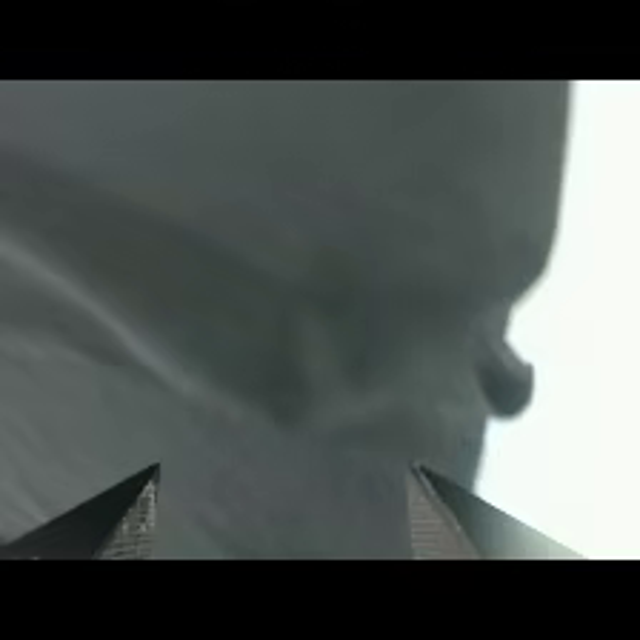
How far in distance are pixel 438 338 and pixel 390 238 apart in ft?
0.126

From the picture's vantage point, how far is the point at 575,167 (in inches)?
6.86

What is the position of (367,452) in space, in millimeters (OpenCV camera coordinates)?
(36, 39, 261)

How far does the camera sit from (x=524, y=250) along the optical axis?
192 mm

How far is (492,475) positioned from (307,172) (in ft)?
0.417

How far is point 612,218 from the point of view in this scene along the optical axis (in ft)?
0.581

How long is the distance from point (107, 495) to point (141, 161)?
0.426 ft

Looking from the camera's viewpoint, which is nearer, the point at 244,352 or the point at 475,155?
the point at 475,155

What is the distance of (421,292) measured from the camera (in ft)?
0.708

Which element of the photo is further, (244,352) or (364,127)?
(244,352)

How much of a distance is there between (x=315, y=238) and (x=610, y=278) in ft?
0.299

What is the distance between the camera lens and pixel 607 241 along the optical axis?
18.1cm

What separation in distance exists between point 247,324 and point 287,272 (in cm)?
3.1

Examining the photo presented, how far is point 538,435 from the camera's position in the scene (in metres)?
0.223

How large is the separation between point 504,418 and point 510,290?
0.161ft

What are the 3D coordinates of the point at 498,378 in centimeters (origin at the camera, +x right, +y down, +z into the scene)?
(7.4, 0.8, 21.9)

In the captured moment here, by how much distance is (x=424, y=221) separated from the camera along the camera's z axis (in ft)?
0.663

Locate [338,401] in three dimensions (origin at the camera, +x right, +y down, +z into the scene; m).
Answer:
(0.024, 0.018, 0.256)

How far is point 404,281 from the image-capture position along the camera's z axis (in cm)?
21.6

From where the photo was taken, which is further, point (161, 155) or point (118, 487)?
point (161, 155)

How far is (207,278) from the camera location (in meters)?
0.255
